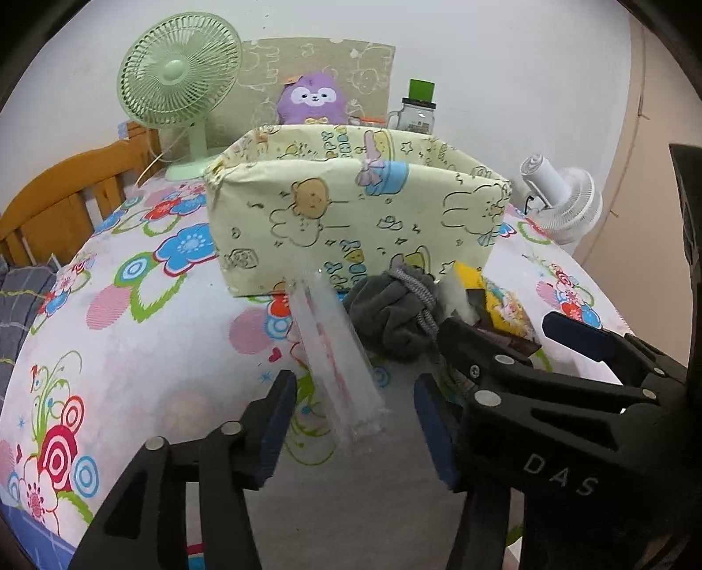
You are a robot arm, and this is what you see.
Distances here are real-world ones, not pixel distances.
Distance (the point at (x=160, y=318), the point at (x=412, y=427)):
18.8 centimetres
the point at (x=191, y=164)–the point at (x=427, y=139) distance:
41.9 centimetres
farthest of the point at (x=160, y=318) and the point at (x=412, y=427):
The point at (x=160, y=318)
